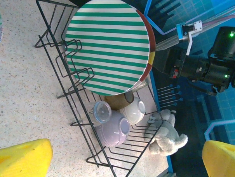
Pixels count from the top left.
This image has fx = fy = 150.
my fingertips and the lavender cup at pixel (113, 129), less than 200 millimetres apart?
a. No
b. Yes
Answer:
a. No
